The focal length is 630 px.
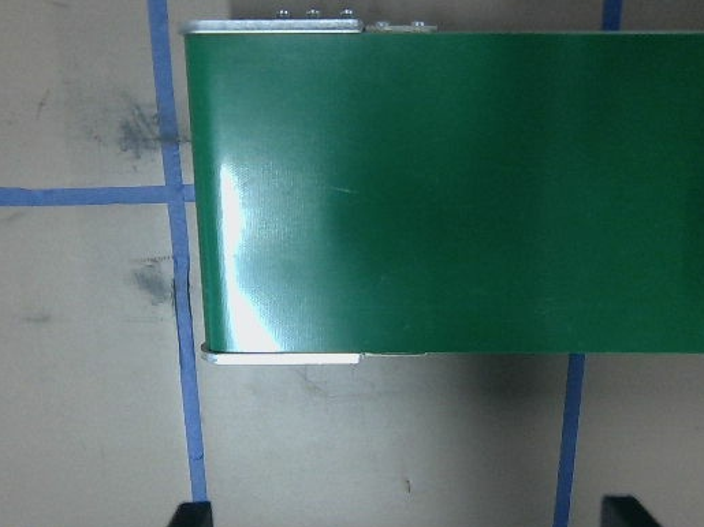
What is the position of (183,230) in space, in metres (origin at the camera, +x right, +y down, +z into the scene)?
(-0.100, -0.020, 0.376)

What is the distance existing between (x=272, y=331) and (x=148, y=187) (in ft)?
0.405

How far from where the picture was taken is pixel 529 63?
11.32 inches

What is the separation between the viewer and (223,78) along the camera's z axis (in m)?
0.289

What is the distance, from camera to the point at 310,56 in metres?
0.287

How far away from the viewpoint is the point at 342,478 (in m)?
0.414

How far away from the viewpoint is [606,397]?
0.397m

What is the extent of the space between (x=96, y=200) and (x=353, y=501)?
0.252m

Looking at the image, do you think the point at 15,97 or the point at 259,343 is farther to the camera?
the point at 15,97

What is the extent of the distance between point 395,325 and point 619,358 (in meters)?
0.165

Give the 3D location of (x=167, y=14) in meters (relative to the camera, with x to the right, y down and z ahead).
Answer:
(-0.100, -0.136, 0.348)

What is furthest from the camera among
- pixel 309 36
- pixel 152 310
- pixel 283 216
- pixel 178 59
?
pixel 152 310

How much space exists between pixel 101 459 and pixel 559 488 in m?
0.303

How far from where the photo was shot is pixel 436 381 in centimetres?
39.7

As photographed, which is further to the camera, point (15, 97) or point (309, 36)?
point (15, 97)

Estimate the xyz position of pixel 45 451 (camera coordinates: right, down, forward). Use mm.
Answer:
(-202, 124, 413)

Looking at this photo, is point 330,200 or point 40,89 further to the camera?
point 40,89

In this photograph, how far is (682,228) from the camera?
0.307 meters

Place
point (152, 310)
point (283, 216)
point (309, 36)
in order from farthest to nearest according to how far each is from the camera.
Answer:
point (152, 310)
point (283, 216)
point (309, 36)

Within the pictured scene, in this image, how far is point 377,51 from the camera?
0.286 metres

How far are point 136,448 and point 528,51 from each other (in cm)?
33.4

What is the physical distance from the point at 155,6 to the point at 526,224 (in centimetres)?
23.0

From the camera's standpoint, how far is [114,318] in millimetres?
391
